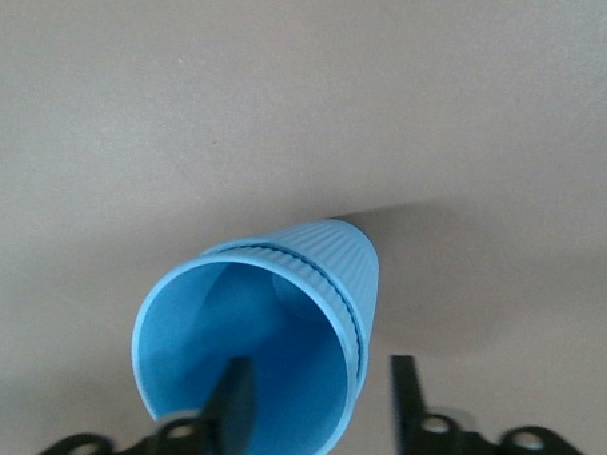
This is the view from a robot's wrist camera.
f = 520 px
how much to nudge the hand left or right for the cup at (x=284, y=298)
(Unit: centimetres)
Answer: Something like 2.5 centimetres to the left.
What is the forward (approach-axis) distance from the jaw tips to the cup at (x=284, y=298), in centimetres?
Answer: About 11.0 centimetres.
